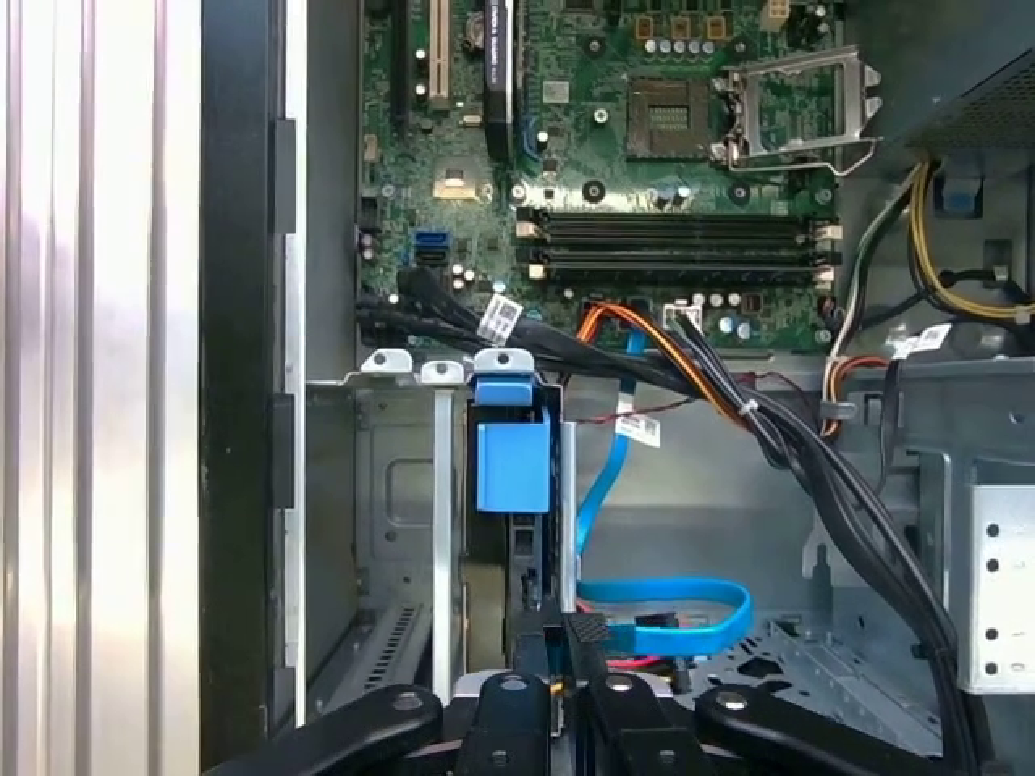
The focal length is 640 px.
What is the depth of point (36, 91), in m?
0.350
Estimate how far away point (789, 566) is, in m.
0.348
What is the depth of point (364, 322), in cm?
31.1
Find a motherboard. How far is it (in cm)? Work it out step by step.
Pixel: (547, 146)
Edges: (362, 162), (834, 178)
Apparent size = sqrt((834 - 362)**2 + (178 - 162)**2) = 472 px
Physical size ~ 24.2 cm
Depth = focal length * physical size / apparent size = 640 * 24.2 / 472 = 32.8 cm
